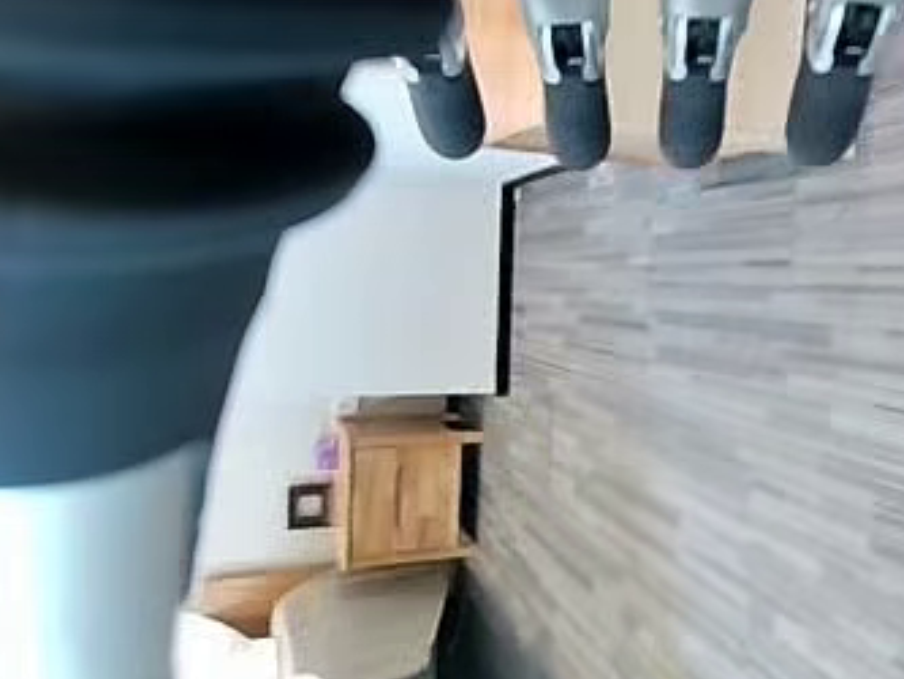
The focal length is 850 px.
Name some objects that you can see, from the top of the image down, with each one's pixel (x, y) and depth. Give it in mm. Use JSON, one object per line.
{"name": "wooden nightstand", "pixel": [397, 484], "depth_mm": 2128}
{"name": "dark picture frame", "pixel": [308, 503], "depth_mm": 2263}

